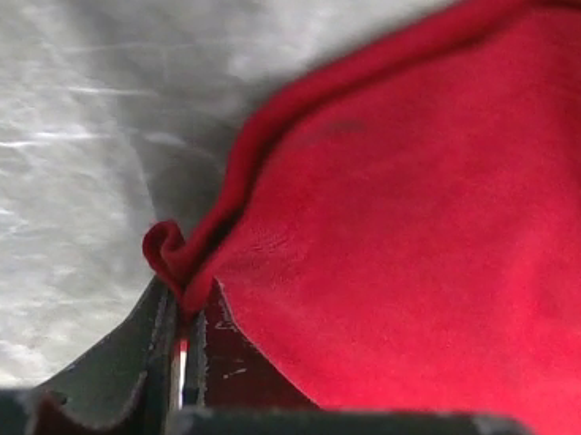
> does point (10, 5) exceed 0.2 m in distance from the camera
no
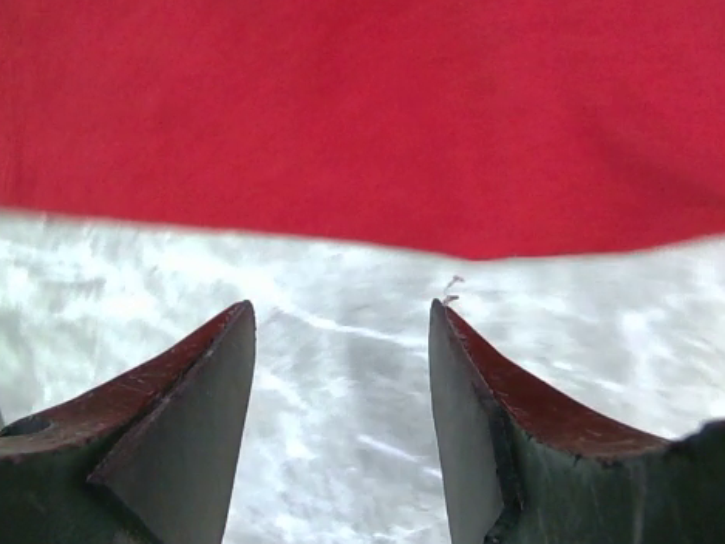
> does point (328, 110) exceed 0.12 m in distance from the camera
yes
